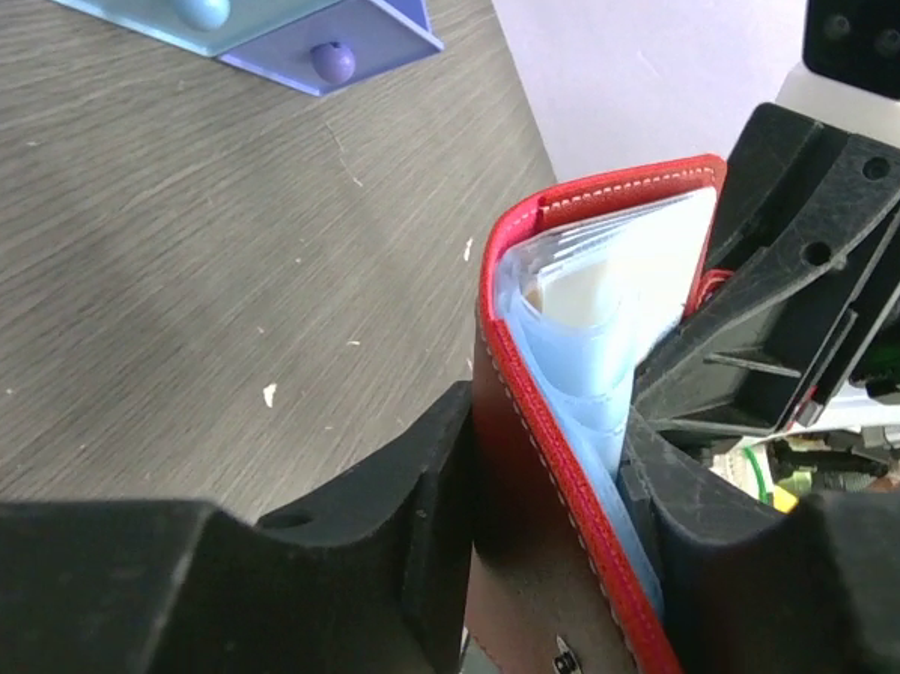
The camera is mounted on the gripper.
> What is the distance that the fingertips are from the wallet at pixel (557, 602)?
0.057 meters
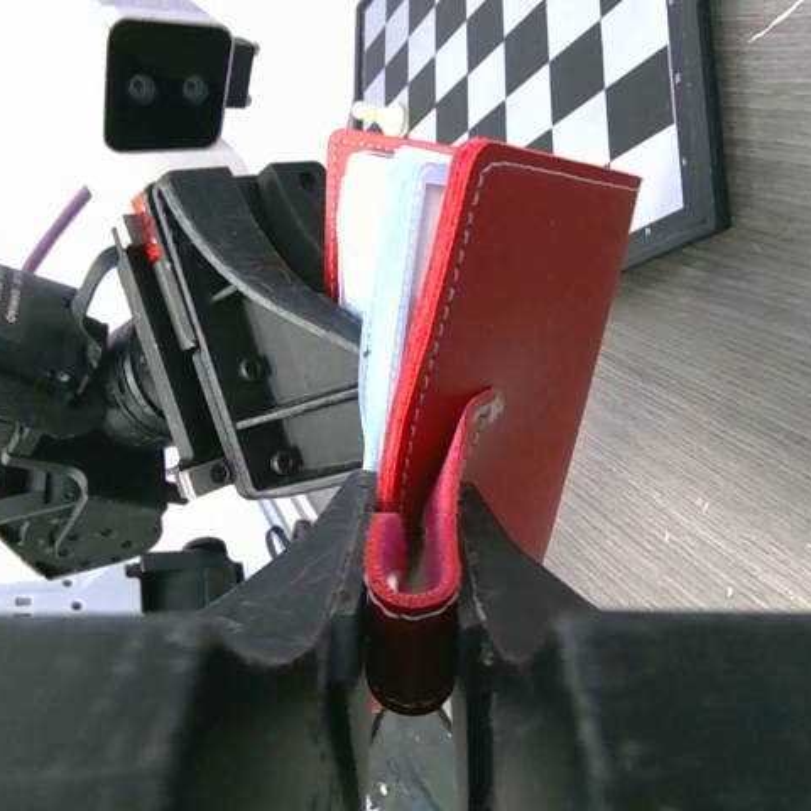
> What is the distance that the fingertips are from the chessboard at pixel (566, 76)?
0.270 meters
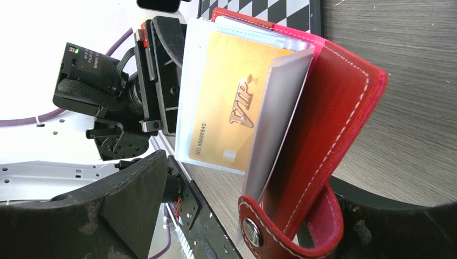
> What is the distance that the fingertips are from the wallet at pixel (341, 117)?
0.090 meters
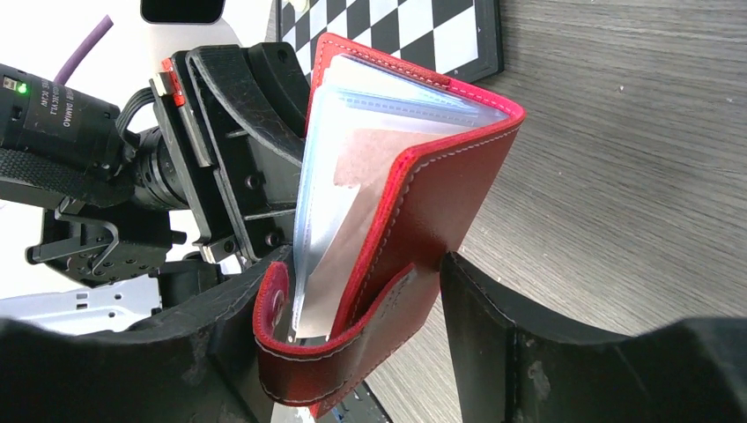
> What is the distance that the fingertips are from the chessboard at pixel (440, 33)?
0.194 meters
